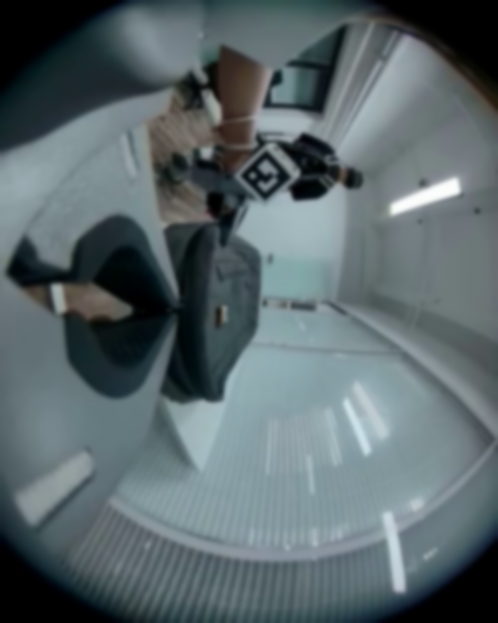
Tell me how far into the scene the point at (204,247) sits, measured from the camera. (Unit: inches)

Roughly 5.8 inches from the viewpoint.

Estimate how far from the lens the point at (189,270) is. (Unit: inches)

Close to 5.6 inches.

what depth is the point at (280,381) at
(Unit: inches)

The depth is 30.8 inches.

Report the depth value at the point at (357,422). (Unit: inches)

That's 19.1 inches.

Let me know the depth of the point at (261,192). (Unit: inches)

It's 7.4 inches away.

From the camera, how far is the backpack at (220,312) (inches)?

It's 12.0 inches away.

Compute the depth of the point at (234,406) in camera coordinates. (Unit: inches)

Maybe 23.8 inches.

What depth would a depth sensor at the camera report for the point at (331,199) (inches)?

Depth: 97.0 inches.

